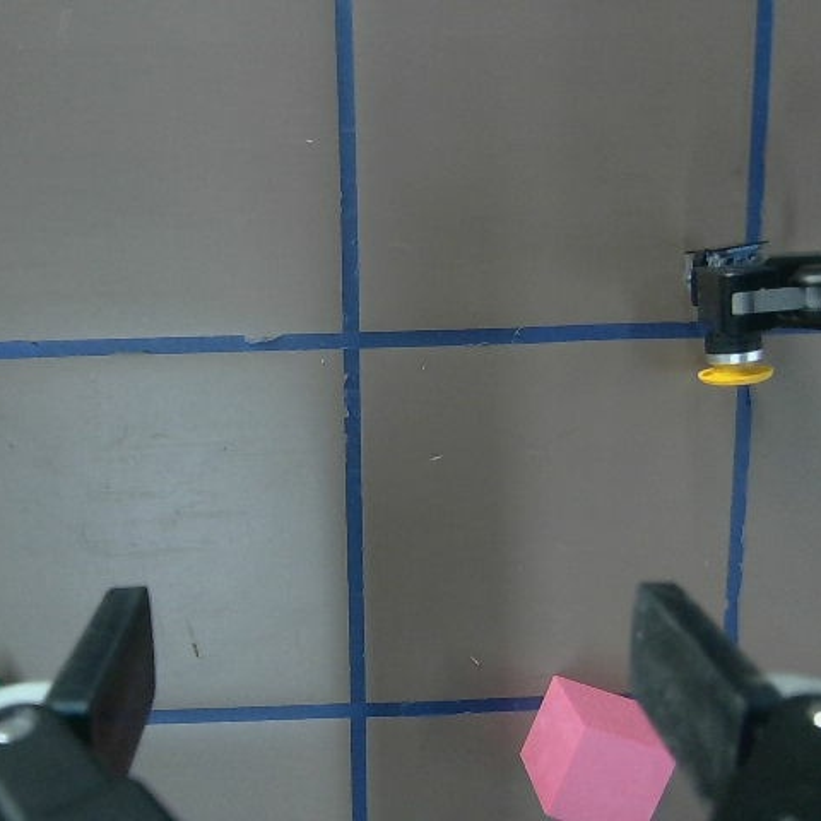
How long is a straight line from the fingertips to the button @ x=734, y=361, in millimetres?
about 359 millimetres
